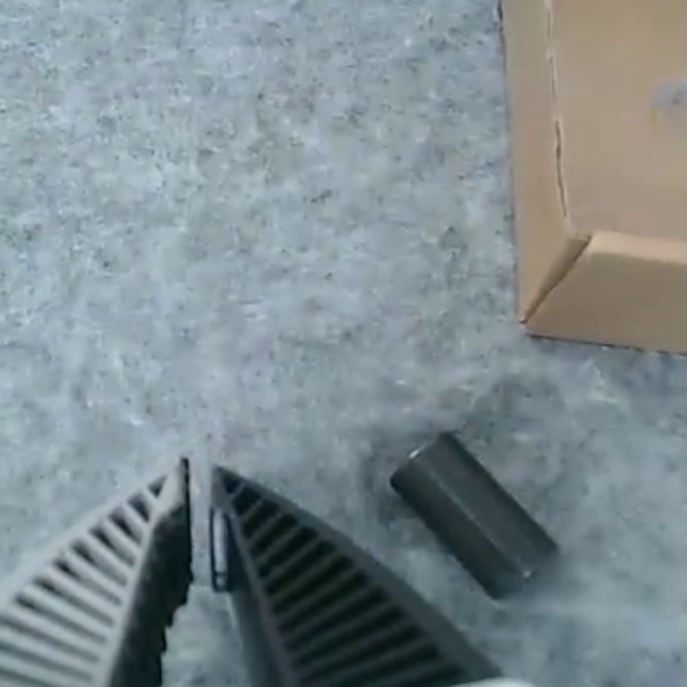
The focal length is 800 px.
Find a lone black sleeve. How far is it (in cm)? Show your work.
Location: (476, 513)
Endpoints: (415, 451), (532, 579)
Span in the image = √((532 − 415)² + (579 − 451)²) = 173 px
Physical span ≈ 3.4 cm
Distance = focal length × physical span / span in the image = 800 × 3.4 / 173 = 15.7 cm
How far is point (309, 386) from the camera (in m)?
0.182
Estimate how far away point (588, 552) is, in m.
0.170
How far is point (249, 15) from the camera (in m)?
0.225
